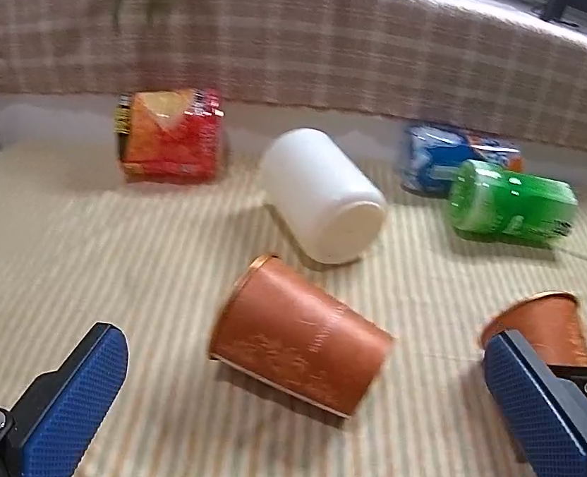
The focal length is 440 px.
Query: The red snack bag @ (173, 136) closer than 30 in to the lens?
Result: yes
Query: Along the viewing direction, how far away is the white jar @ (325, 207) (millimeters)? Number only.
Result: 299
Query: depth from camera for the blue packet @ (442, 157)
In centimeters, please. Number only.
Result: 39.8
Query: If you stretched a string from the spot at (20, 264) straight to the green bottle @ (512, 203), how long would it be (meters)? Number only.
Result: 0.421
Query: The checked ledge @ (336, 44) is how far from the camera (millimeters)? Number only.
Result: 383
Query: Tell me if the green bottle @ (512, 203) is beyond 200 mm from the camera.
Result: yes
